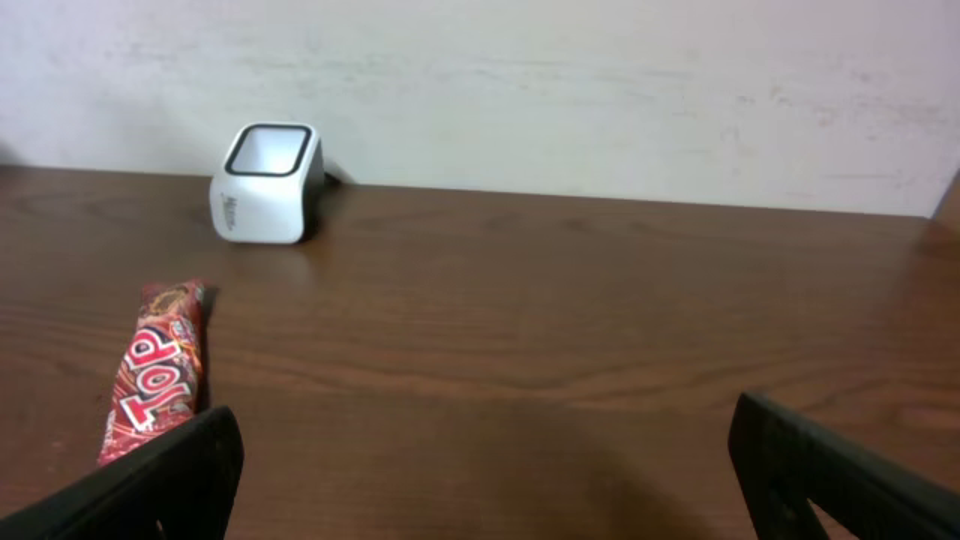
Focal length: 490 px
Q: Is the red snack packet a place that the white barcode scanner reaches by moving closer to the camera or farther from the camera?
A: closer
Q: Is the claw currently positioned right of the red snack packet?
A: yes
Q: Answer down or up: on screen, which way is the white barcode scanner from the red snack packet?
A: up
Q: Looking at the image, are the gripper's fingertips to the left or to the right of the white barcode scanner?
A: right
